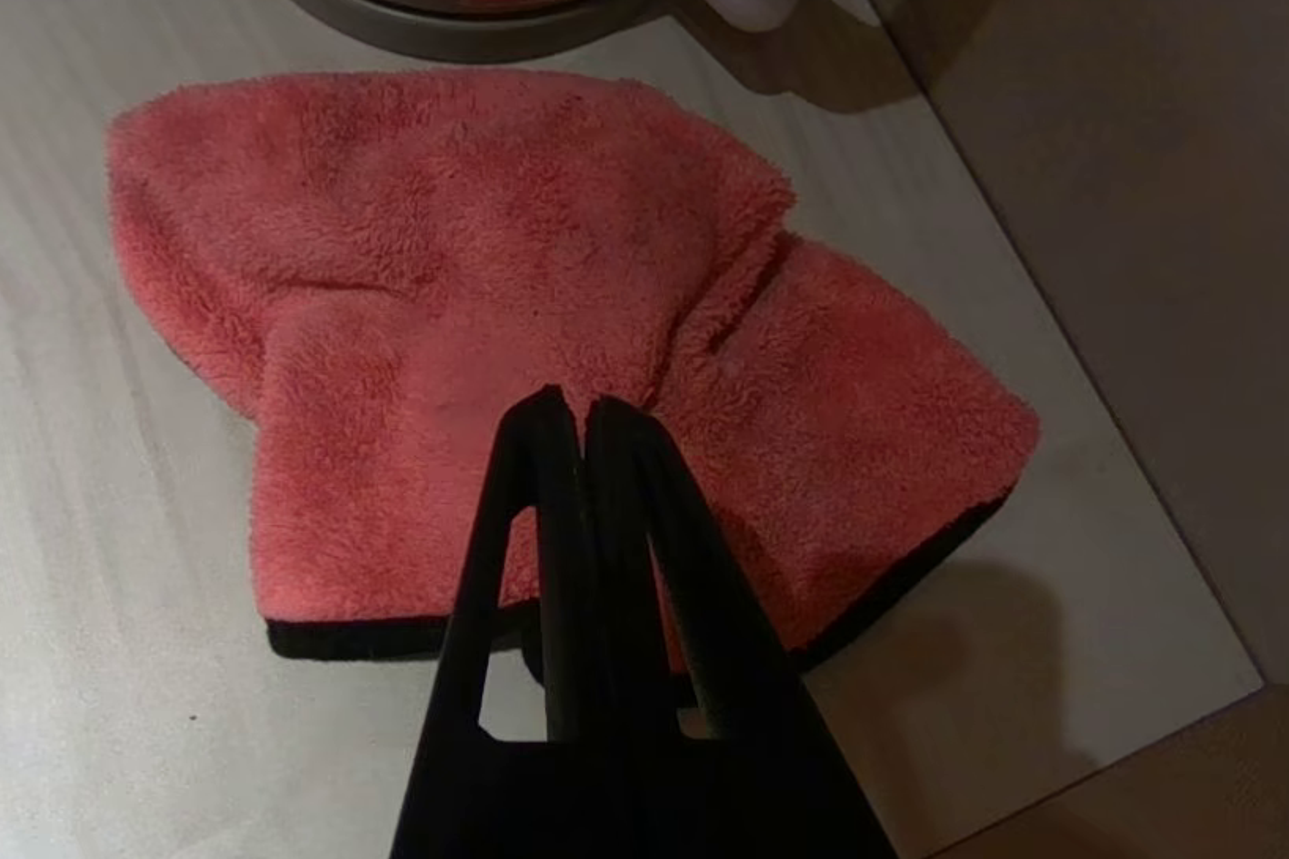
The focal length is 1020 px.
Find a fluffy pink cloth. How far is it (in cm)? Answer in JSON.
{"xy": [538, 311], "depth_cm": 19.5}
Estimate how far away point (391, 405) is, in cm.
21.5
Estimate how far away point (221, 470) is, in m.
0.238
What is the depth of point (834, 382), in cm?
21.3
